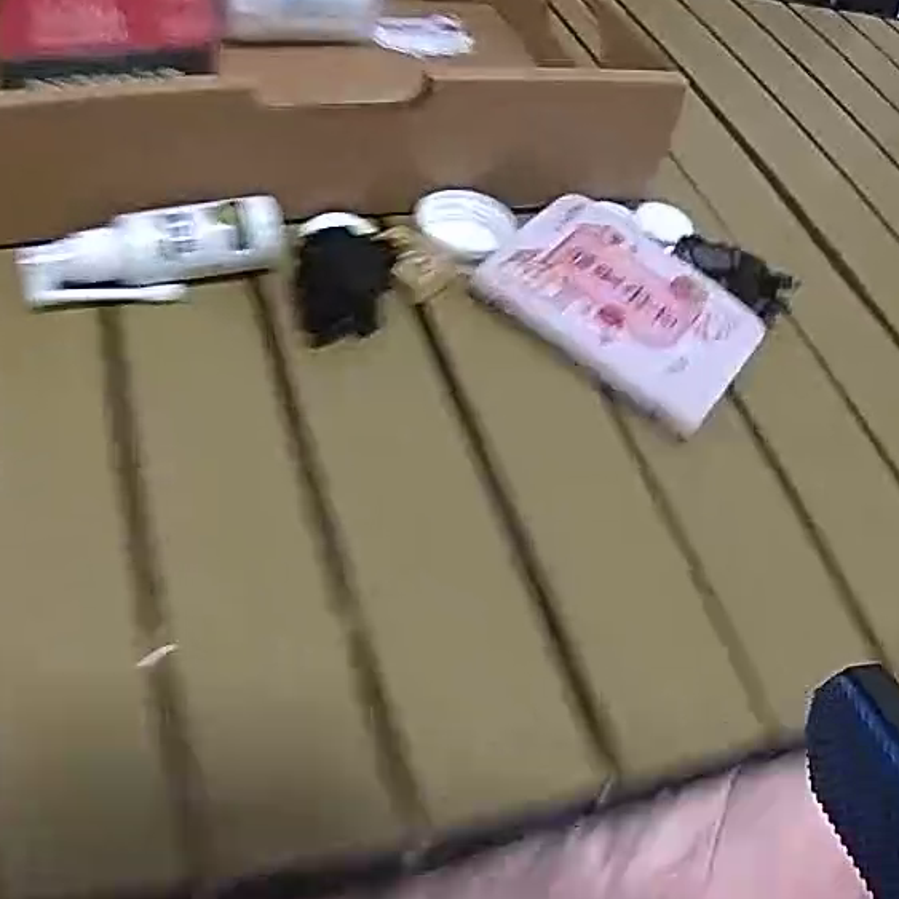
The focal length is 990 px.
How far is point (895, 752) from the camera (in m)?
0.08
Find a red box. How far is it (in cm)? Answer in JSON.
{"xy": [72, 13], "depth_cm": 42.4}
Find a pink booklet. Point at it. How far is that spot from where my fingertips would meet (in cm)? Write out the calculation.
Where the fingertips would meet: pixel (384, 640), depth ≈ 13.1 cm
Pink booklet: pixel (666, 339), depth ≈ 36.6 cm
Forward = object depth − fingertip depth = 36.6 − 13.1 = 23.5 cm
Right of the fingertips ≈ 10.7 cm
Down from the fingertips ≈ -5.2 cm
Straight-line distance = √(forward² + right² + down²) = √(23.5² + 10.7² + (-5.2)²) = 26.3 cm
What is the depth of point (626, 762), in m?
0.27
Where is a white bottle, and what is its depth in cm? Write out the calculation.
Position in the image: (222, 237)
Edge pixels: (21, 274), (285, 233)
Size in the image = √((285 − 21)² + (274 − 233)²) = 267 px
True size ≈ 9.9 cm
Distance = focal length × true size ÷ size in the image = 990 × 9.9 ÷ 267 = 36.7 cm
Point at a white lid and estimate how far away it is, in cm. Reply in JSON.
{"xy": [462, 222], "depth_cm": 39.2}
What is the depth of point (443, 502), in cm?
32.1
